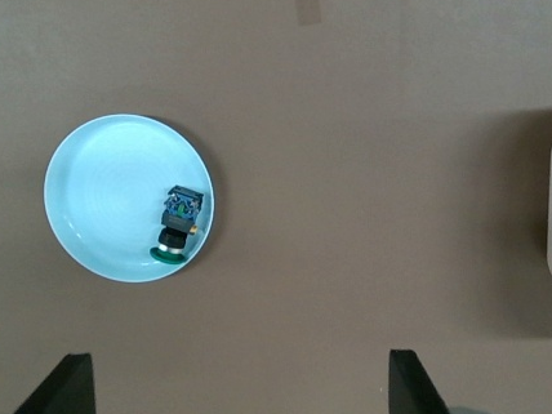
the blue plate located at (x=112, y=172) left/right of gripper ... left
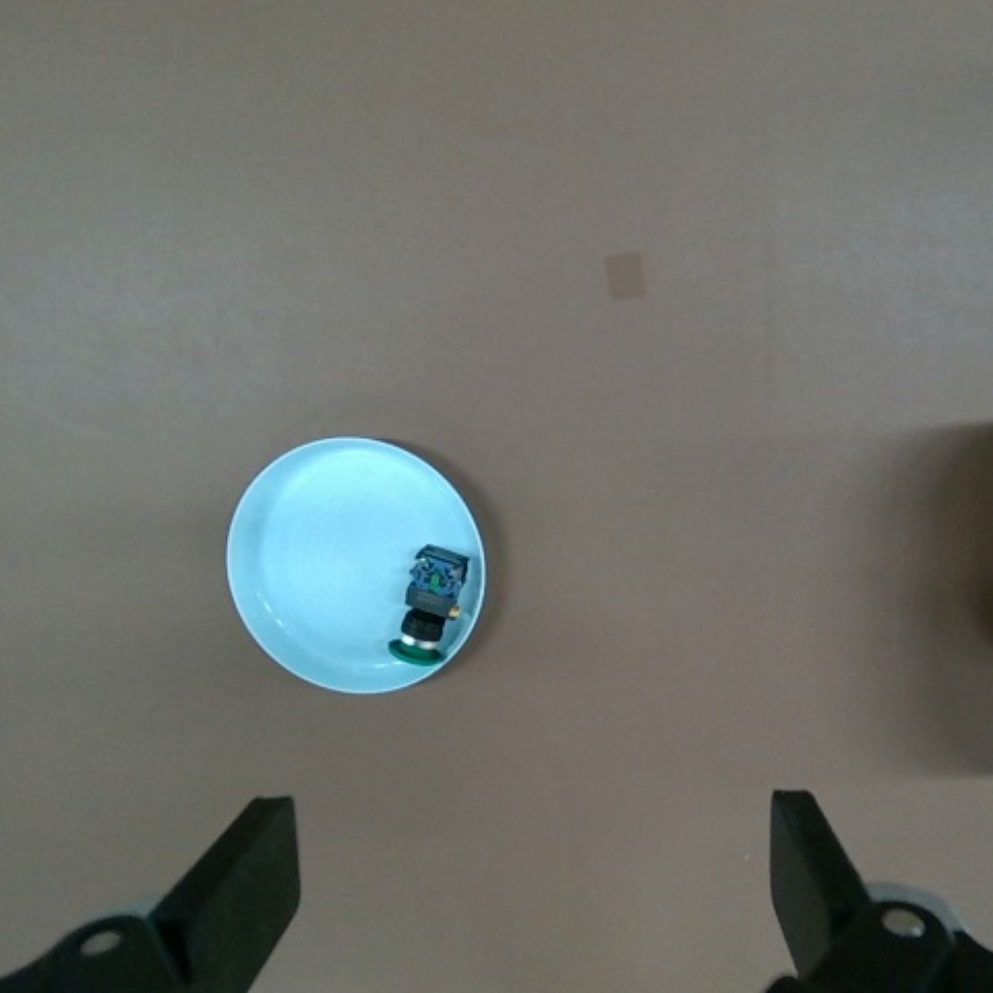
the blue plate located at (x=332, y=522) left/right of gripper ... left
